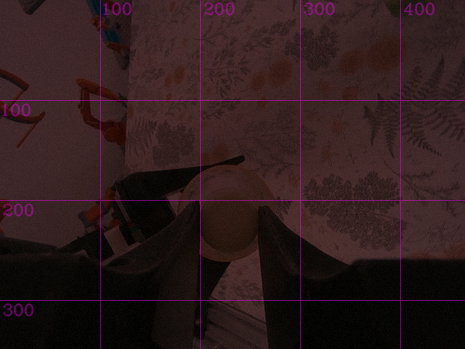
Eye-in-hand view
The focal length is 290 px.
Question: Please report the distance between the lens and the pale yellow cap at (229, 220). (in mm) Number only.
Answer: 133

